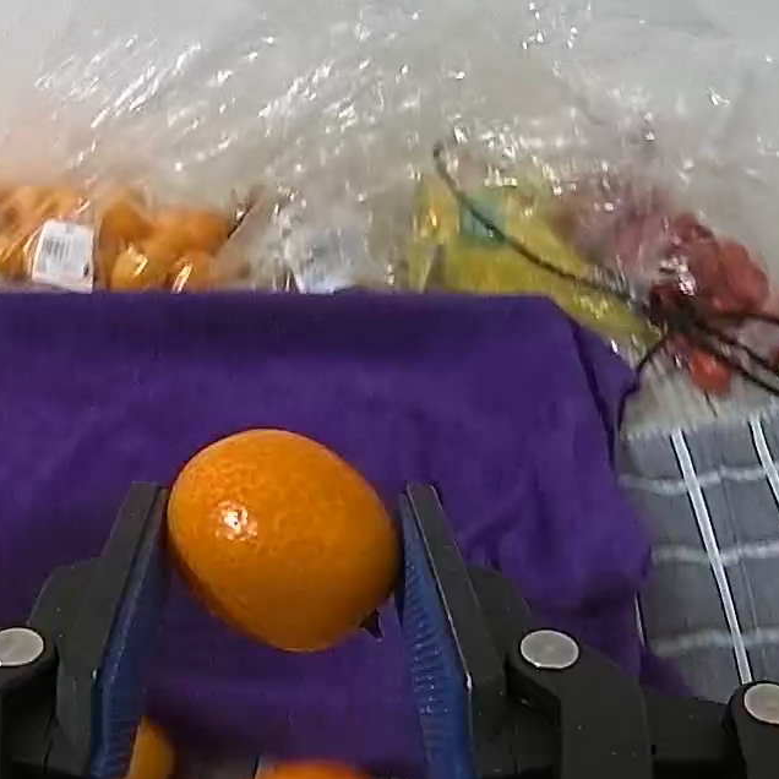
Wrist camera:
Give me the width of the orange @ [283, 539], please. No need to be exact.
The orange @ [283, 539]: about 3 centimeters.

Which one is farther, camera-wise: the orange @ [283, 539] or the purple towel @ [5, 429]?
I think the purple towel.

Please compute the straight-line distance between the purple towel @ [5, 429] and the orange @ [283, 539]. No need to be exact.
Close to 28 centimeters.

